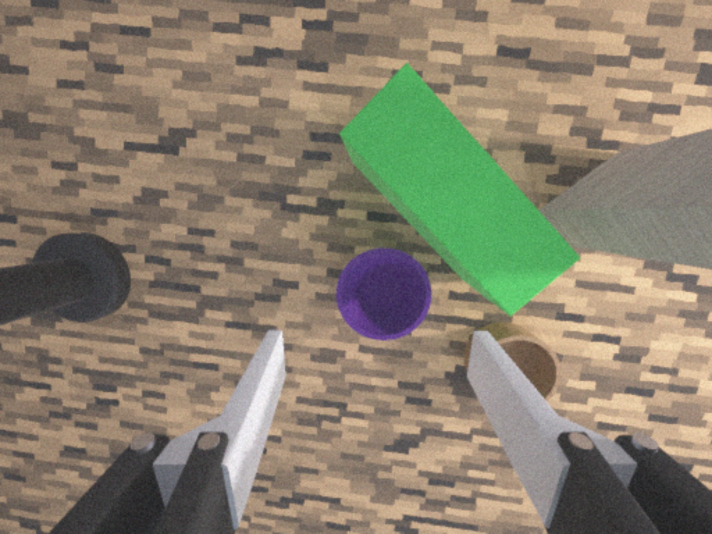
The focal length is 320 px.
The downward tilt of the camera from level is 80°.
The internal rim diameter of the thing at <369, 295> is 7 centimeters.
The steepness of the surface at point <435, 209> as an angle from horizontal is 0°.
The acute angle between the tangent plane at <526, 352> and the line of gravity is 90°.
